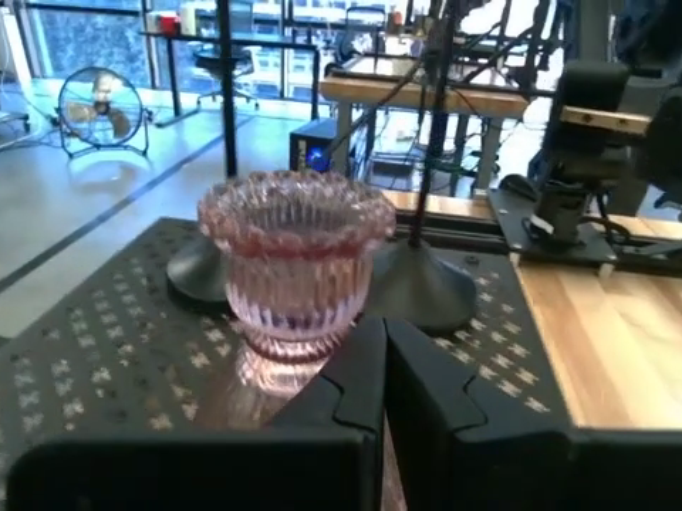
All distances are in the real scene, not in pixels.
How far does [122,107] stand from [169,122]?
907 millimetres

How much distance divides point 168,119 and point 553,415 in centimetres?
493.7

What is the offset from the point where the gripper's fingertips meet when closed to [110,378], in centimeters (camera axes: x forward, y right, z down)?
(6.3, -9.8, 2.6)

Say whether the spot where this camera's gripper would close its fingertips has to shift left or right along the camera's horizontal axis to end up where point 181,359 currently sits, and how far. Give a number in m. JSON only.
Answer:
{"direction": "left", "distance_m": 0.075}

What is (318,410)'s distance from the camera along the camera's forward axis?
0.062 metres

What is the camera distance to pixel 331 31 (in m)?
4.333

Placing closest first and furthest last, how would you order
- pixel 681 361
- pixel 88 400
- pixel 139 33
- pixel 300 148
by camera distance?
pixel 88 400 → pixel 681 361 → pixel 300 148 → pixel 139 33

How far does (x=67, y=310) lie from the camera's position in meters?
0.206

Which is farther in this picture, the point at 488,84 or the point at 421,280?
the point at 488,84

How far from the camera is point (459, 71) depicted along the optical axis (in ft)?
6.889

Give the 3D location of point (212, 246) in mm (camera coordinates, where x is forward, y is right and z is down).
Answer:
(226, -63, -4)

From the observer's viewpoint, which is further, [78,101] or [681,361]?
[78,101]

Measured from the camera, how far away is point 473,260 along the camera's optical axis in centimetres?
26.7

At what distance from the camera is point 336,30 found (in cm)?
432.2

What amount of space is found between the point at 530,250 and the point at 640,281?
0.135 metres

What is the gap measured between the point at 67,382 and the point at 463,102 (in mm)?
1800

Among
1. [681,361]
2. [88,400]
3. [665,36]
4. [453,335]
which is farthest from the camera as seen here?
[681,361]

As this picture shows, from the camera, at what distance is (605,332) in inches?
17.65

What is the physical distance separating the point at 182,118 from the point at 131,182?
171.4 centimetres

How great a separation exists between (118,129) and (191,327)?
395.3 centimetres

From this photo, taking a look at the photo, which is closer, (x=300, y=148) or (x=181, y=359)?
(x=181, y=359)

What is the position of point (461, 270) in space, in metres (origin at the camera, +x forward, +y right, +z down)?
(0.247, 0.065, 0.008)

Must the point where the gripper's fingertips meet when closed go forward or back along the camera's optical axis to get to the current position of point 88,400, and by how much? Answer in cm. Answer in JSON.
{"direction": "forward", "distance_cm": 5.3}

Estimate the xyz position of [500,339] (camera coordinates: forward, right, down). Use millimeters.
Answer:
(208, 73, 38)

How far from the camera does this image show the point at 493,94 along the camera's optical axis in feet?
5.751

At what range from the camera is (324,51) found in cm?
432.4

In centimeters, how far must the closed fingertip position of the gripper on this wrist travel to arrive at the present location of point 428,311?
10.0
